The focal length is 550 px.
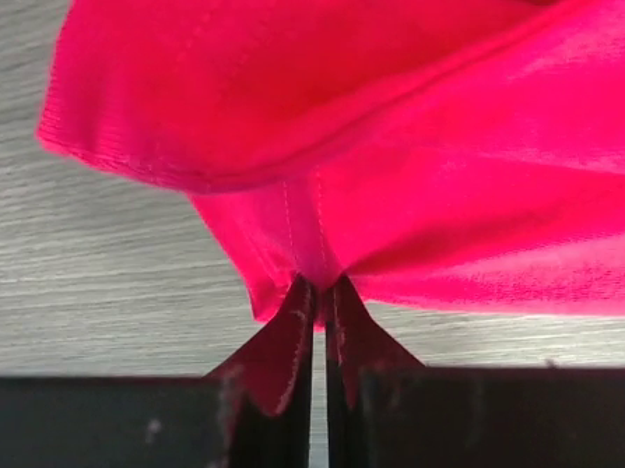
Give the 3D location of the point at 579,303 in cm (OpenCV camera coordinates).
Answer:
(7.2, 1.9, 14.5)

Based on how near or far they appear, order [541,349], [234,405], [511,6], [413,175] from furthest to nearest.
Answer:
1. [541,349]
2. [413,175]
3. [511,6]
4. [234,405]

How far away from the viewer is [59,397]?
0.111ft

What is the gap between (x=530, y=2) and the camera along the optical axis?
94 mm

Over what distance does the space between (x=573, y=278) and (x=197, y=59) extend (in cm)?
10.6

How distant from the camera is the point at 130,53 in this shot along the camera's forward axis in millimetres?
107

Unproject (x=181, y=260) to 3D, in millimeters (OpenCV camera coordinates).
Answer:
(-38, 8, 161)

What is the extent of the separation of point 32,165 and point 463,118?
0.10 m

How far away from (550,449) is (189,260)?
13.8cm

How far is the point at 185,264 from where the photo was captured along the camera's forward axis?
16.2cm

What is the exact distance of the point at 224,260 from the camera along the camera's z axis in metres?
0.16

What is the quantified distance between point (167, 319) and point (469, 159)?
0.375 ft

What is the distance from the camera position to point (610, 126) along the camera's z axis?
0.354 ft

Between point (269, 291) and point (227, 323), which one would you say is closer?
point (269, 291)

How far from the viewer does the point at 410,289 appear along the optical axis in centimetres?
14.8

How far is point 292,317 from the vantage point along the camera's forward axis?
108 millimetres

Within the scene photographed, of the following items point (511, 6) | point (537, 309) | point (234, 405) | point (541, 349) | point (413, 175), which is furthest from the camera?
point (541, 349)

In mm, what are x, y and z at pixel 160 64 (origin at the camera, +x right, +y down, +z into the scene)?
(-30, -33, 108)

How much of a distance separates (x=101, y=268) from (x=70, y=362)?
7.1cm

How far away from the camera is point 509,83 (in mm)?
103

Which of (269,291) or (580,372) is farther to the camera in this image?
(269,291)

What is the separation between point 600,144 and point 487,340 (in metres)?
0.08

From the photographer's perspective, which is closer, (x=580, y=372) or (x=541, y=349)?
(x=580, y=372)
